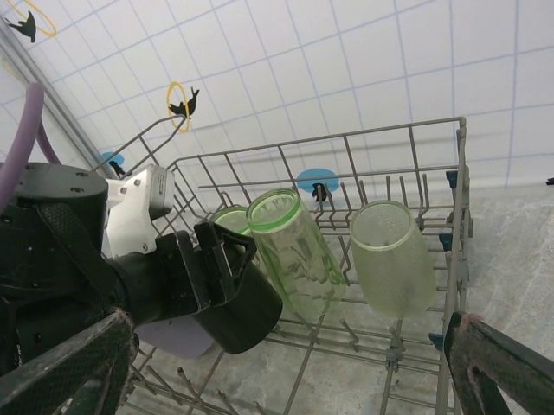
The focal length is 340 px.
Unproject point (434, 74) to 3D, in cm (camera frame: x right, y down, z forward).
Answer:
(22.0, -19.1, 48.0)

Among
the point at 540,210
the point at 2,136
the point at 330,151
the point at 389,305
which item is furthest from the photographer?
the point at 2,136

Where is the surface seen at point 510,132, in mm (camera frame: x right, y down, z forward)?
(336, -110, 490)

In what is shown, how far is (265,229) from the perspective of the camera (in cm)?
33.3

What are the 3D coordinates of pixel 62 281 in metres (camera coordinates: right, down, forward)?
(-0.116, 0.039, 0.180)

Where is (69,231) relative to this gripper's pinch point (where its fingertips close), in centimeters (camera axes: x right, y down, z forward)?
(-11.0, -2.3, 7.7)

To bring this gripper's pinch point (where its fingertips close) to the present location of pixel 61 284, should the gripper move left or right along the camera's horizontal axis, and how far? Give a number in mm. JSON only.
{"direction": "left", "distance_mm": 119}

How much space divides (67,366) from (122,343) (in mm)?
22

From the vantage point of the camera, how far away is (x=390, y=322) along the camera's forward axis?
39.9 cm

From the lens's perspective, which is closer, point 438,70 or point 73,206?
point 73,206

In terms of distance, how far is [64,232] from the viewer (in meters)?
0.17

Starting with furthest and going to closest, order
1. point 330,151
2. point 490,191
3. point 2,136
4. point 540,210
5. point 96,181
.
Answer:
point 2,136, point 330,151, point 490,191, point 540,210, point 96,181

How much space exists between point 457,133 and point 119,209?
350 millimetres

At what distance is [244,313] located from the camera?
307 mm

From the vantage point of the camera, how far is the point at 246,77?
58.9 centimetres

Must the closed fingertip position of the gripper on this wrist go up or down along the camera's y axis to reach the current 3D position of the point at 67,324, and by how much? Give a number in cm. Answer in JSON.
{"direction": "down", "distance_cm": 3.1}

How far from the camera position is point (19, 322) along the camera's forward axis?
6.86 inches

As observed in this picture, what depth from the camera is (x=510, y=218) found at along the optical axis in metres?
0.46

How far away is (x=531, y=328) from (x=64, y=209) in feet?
1.38

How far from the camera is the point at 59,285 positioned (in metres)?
0.18

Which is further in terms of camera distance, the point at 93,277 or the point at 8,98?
the point at 8,98

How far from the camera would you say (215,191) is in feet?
2.62

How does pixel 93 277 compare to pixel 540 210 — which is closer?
pixel 93 277

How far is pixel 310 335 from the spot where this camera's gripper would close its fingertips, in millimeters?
354

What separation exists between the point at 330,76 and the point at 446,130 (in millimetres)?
199

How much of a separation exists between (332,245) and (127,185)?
34.8 cm

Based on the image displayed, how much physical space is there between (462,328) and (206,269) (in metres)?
0.20
